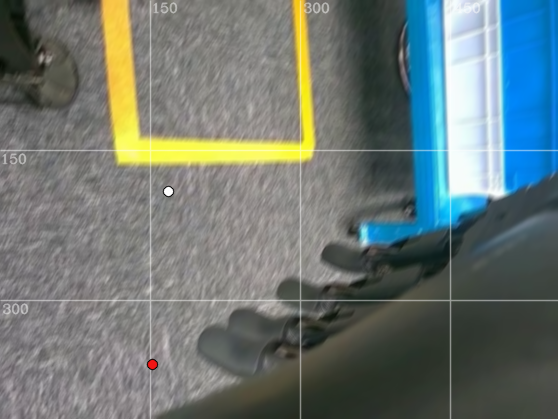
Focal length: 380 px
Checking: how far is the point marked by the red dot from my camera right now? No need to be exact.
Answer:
The camera sees the point marked by the red dot at a depth of 60 cm.
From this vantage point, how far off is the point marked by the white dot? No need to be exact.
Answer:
The point marked by the white dot is at a depth of 63 cm.
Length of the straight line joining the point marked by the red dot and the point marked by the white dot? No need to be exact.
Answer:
Measured point to point, the point marked by the red dot and the point marked by the white dot are 28 cm apart.
